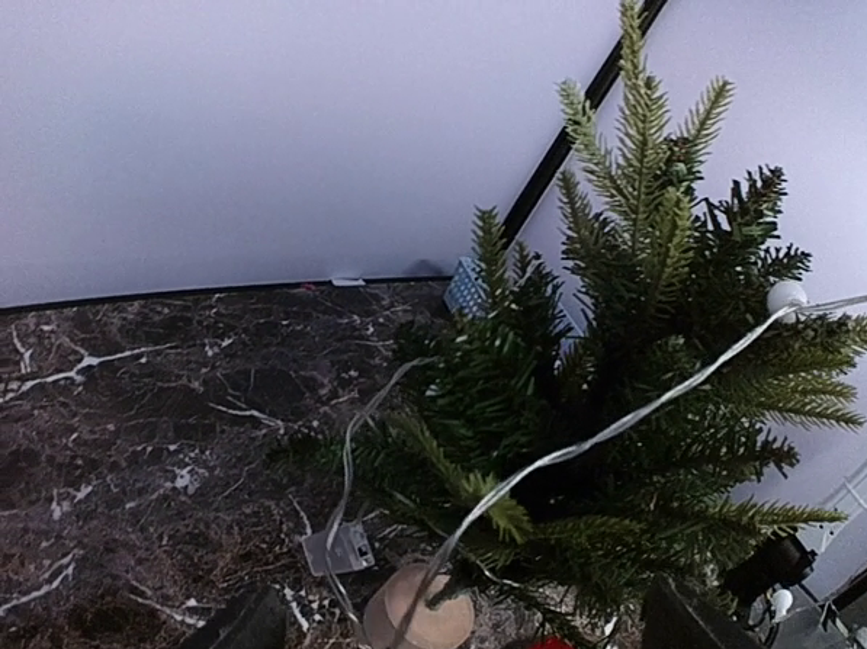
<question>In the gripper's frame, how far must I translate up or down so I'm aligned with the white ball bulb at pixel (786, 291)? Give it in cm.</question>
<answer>up 4.4</answer>
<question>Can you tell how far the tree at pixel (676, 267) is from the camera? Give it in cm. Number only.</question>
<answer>17.7</answer>
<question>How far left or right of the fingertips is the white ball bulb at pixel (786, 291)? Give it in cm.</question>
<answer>right 12.0</answer>
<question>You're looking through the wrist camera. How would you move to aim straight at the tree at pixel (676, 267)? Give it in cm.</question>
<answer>right 8.3, then up 4.4</answer>
